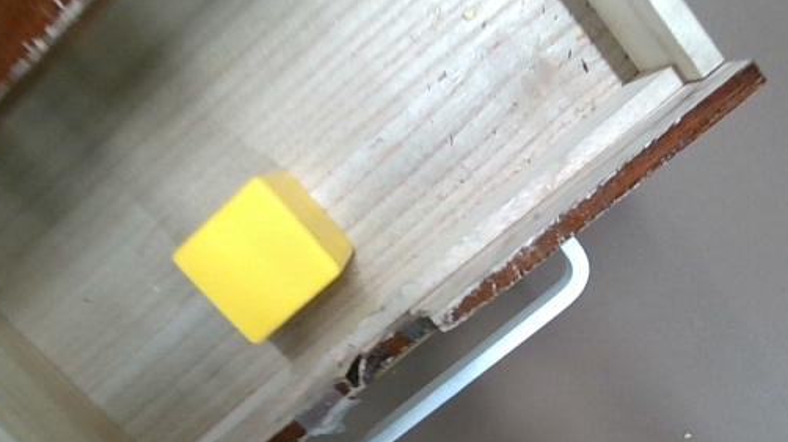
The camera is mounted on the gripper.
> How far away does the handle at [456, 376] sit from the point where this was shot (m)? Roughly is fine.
0.27 meters
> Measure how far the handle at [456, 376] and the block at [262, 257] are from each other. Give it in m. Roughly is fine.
0.10 meters
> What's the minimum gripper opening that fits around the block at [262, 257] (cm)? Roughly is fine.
6 centimeters
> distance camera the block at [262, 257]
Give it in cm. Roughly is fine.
24 centimeters
